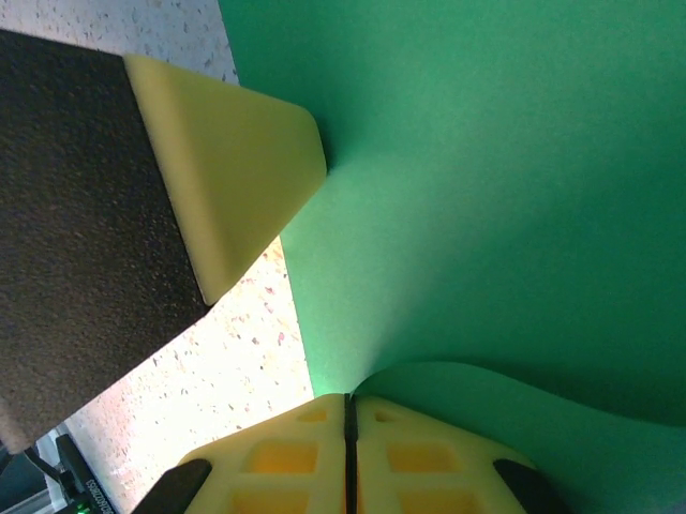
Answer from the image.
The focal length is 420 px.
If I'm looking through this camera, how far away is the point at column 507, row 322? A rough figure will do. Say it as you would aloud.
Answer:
seven centimetres
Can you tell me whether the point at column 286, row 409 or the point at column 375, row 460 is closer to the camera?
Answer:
the point at column 375, row 460
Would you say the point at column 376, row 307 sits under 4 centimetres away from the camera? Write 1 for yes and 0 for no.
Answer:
0
